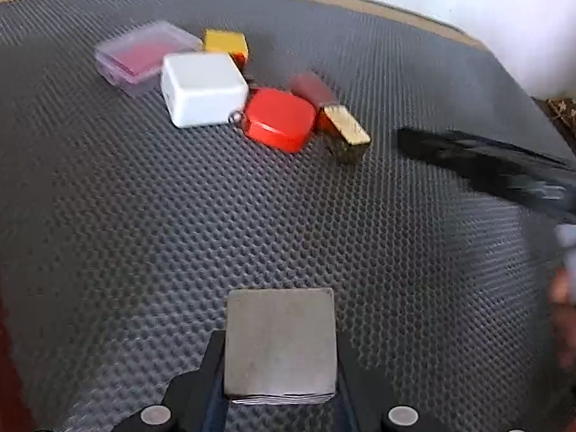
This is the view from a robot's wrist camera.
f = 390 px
To move the white square box at [201, 97] off the picture by the shortest route, should it be slid right or left?
A: right
B: left
-> B
To touch the flat grey square block at [280, 347] and then the red insert, should the gripper travel to the right or left?
A: left
B: right
-> A
If this photo were printed mirror-reversed across a two-page spread, which page would the red insert be on, left or right?
A: right
B: left
-> A
